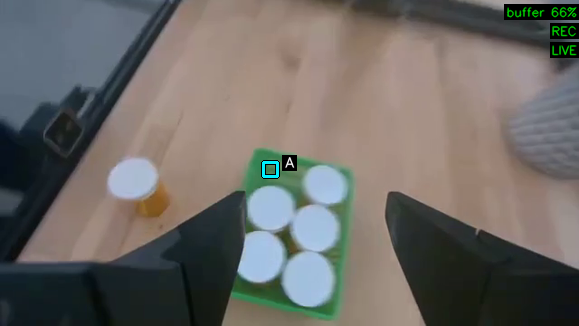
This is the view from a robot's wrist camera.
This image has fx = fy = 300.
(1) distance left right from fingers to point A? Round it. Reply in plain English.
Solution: With respect to the gripper tips, the lateral displacement of point A is 3 cm left.
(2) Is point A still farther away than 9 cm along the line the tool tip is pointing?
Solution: Yes.
